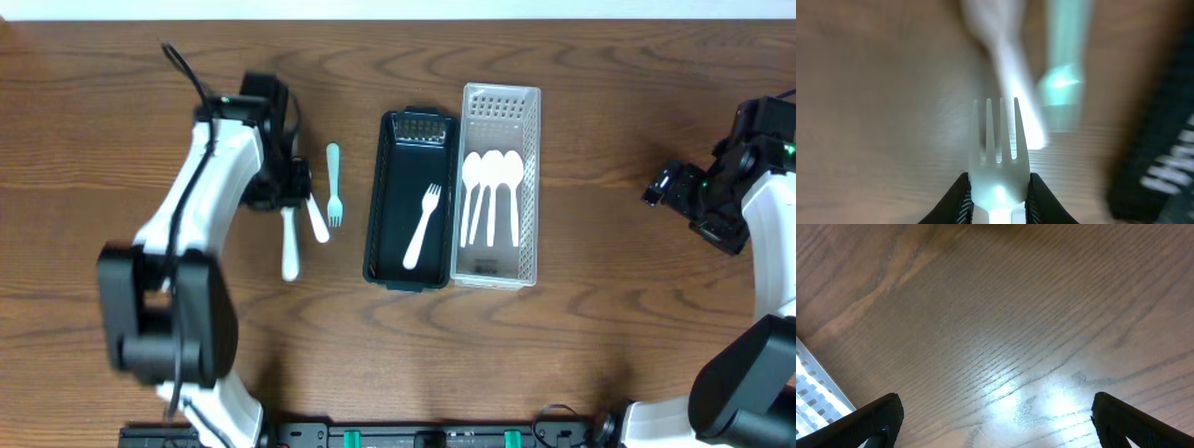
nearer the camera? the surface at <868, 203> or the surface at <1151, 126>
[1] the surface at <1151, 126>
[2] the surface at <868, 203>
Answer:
[1] the surface at <1151, 126>
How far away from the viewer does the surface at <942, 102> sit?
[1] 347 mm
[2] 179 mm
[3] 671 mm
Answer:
[2] 179 mm
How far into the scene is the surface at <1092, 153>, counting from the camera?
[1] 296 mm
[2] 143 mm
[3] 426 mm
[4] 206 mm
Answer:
[4] 206 mm
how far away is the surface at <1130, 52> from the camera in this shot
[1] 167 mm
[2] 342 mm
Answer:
[1] 167 mm
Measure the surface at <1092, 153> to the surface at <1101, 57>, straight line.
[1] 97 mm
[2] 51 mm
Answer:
[1] 97 mm
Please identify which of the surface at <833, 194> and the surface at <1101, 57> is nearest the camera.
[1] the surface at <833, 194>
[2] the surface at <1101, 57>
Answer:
[2] the surface at <1101, 57>
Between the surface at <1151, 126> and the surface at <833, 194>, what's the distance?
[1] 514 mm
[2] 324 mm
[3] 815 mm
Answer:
[2] 324 mm
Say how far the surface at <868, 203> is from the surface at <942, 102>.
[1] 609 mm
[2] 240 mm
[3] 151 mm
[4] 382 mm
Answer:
[3] 151 mm
